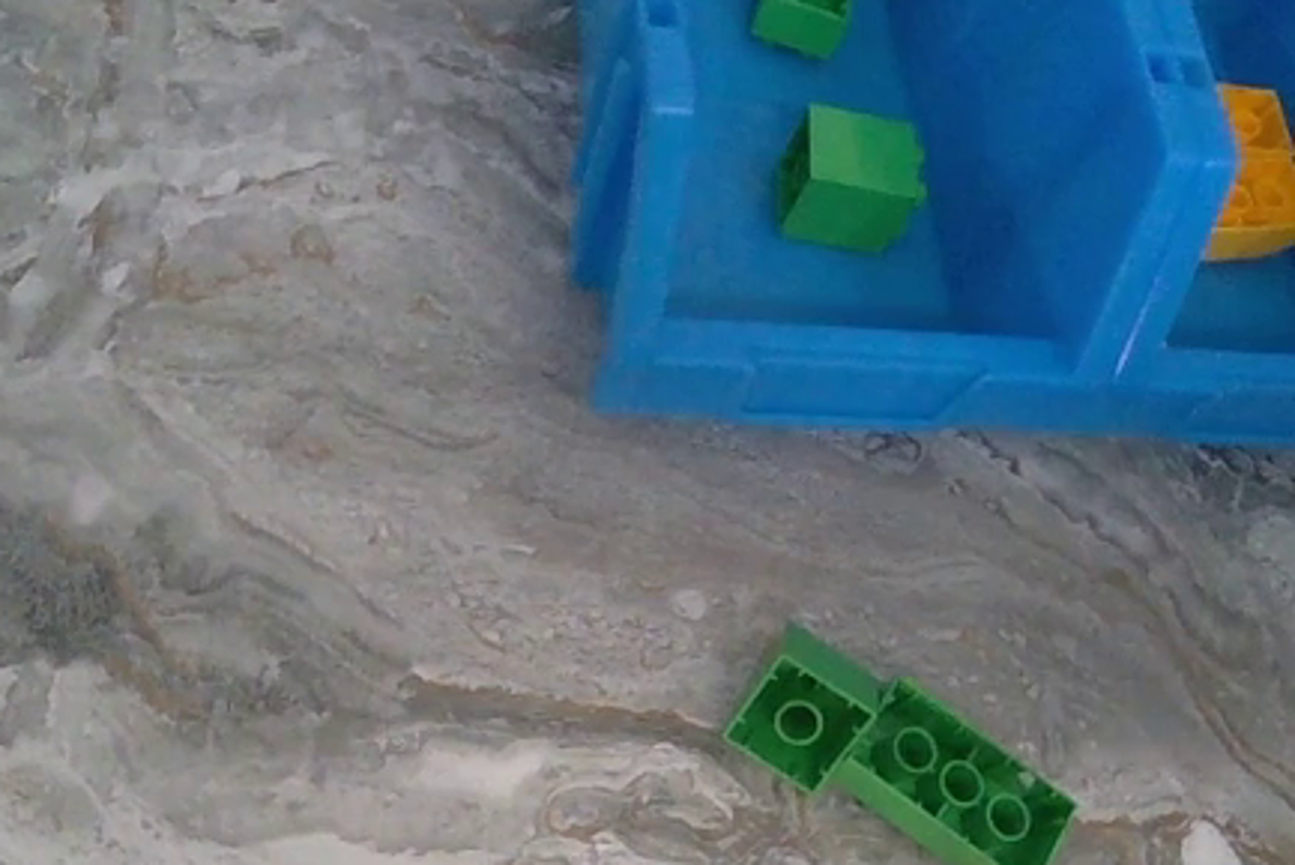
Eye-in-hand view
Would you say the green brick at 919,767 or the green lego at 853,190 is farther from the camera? green lego
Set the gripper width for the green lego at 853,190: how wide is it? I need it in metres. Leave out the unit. 0.051
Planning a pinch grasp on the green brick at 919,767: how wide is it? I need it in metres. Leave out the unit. 0.036
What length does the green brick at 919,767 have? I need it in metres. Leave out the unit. 0.061
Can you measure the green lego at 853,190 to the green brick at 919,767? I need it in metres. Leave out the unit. 0.190
